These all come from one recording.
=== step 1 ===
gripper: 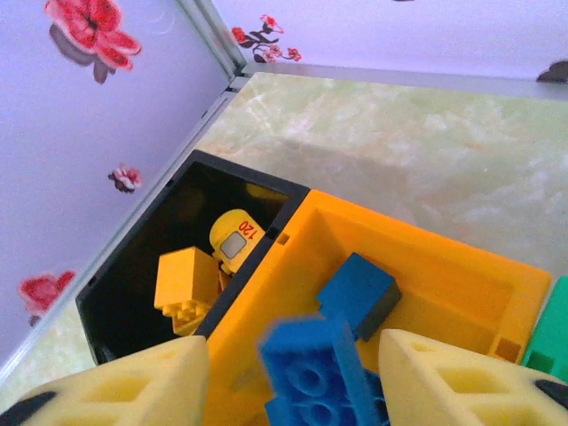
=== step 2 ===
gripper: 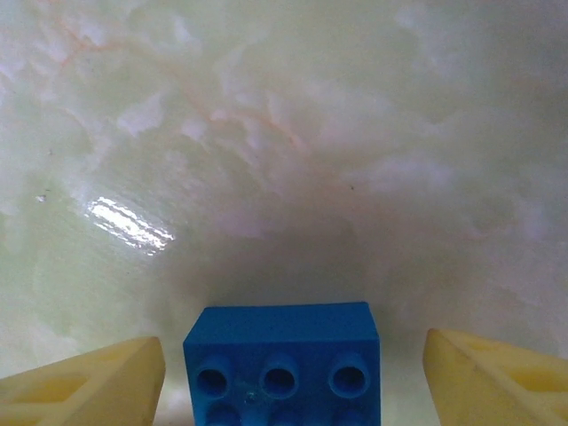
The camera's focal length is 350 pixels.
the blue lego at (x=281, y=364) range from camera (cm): 7.9
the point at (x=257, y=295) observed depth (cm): 10.1
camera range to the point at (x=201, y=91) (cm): 9.0
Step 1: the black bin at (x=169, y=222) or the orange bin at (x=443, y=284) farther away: black bin
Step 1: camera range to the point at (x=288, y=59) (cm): 45.2
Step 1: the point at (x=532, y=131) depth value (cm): 24.7
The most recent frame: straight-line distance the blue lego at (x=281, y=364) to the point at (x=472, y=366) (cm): 4.0
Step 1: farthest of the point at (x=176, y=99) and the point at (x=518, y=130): point at (x=176, y=99)
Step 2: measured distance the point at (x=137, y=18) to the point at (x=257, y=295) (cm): 8.1
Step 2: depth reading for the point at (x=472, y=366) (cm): 7.0
